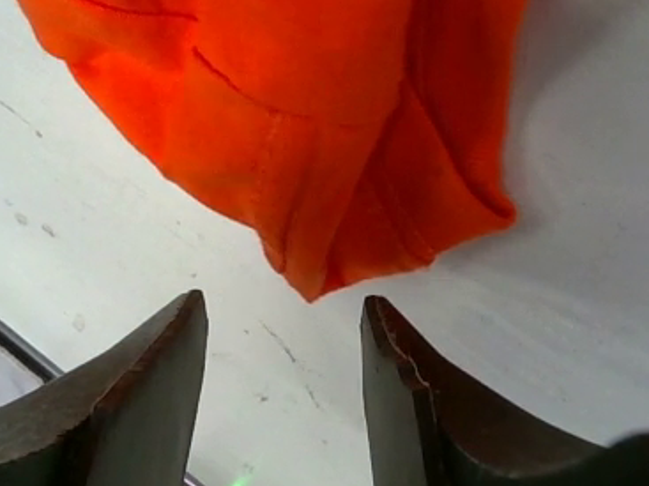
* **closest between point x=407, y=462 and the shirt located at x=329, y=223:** Point x=407, y=462.
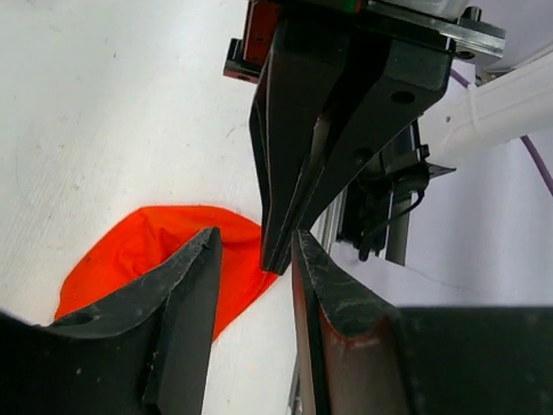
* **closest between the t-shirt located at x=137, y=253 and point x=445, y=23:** Point x=445, y=23.
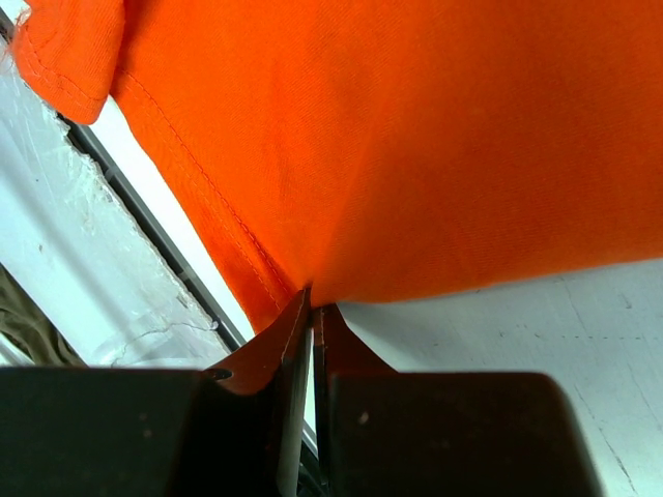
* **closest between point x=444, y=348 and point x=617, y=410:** Point x=617, y=410.
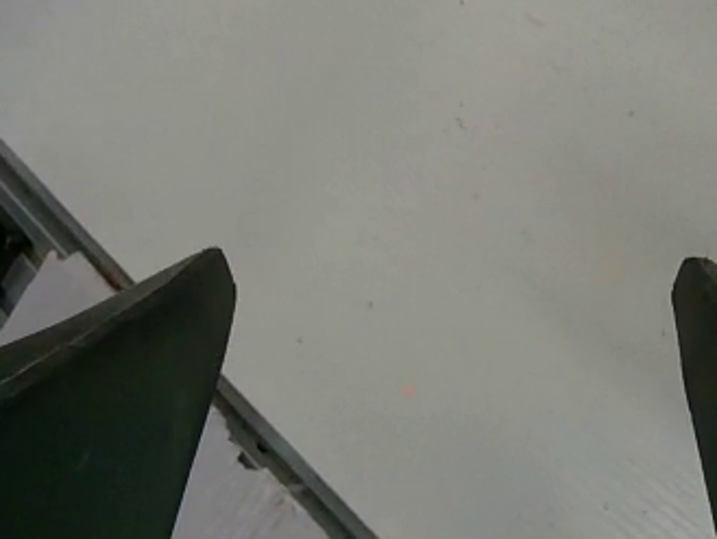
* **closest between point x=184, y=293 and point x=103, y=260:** Point x=184, y=293.
